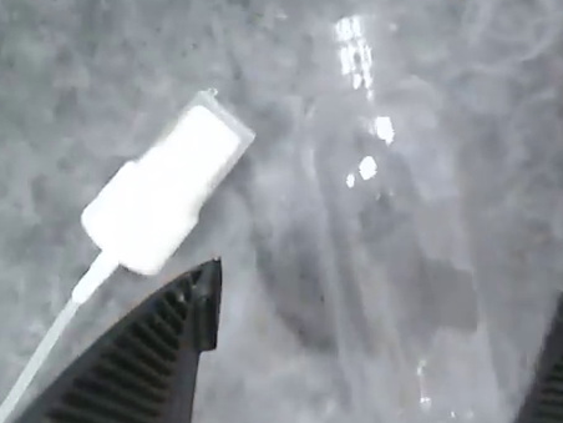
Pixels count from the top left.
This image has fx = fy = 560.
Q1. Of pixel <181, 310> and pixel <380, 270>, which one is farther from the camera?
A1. Pixel <380, 270>.

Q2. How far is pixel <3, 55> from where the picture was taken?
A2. Approx. 136 mm.

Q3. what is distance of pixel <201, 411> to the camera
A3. Approx. 163 mm.

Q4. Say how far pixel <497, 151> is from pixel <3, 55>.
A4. Approx. 129 mm.

